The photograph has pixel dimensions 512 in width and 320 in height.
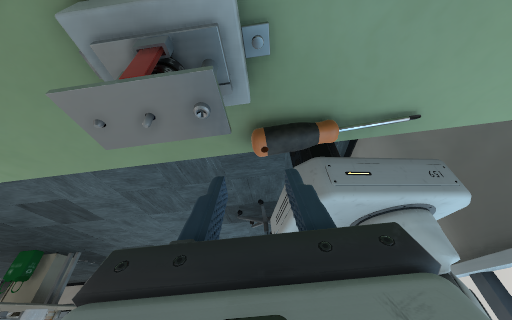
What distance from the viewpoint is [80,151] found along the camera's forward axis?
0.25 meters

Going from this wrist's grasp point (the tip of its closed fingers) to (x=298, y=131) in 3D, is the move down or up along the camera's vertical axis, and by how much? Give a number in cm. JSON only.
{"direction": "up", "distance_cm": 5.1}

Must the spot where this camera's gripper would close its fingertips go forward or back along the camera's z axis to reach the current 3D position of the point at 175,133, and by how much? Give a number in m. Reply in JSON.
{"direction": "back", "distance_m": 0.043}

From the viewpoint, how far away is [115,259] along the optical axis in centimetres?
7.1

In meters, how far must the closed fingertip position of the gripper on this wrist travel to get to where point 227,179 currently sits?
1.62

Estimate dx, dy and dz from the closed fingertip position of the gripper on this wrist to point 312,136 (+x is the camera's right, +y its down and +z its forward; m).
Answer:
(0.064, -0.046, 0.055)

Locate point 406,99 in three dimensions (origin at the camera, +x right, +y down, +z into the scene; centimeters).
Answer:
(16.9, -6.8, 21.7)

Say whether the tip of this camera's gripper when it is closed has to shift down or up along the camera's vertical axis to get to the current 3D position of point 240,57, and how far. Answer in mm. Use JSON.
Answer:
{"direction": "up", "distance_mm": 94}

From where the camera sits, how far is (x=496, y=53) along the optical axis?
18.2 cm

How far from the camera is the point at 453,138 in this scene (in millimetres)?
677

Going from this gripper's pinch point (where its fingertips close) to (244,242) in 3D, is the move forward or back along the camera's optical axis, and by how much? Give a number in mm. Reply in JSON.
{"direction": "back", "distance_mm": 91}

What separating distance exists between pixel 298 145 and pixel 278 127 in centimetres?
3.1

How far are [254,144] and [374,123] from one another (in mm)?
144

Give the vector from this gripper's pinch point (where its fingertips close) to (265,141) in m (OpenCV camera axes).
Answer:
(0.011, -0.040, 0.051)

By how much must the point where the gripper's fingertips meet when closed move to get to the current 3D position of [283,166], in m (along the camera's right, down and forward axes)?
(0.236, 0.036, 1.490)

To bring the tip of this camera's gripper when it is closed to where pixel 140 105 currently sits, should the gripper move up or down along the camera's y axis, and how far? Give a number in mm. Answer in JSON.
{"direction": "up", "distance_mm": 48}

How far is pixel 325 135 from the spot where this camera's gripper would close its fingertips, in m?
0.11

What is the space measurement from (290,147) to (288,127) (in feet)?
0.07

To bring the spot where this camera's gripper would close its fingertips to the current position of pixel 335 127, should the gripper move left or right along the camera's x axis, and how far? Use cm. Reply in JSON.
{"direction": "right", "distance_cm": 9.0}

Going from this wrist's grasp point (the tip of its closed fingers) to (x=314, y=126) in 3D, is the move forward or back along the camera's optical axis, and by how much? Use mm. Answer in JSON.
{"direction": "forward", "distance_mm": 57}
